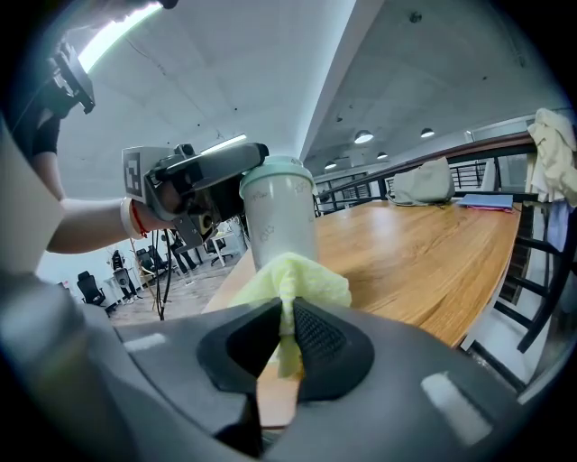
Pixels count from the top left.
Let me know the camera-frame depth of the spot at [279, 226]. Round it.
13 centimeters
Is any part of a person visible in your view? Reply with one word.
Yes
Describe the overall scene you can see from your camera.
I see a bright indoor workspace with a long wooden table, a white ceiling with lights, and office chairs in the background. Black gripper fingers in front of me pinch a pale yellow cloth next to a light-coloured cup with a pale green top. On the left, a person's arm reaches in with another handheld device, and a pale bag rests farther along the table.
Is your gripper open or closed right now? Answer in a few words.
Closed on a cloth.
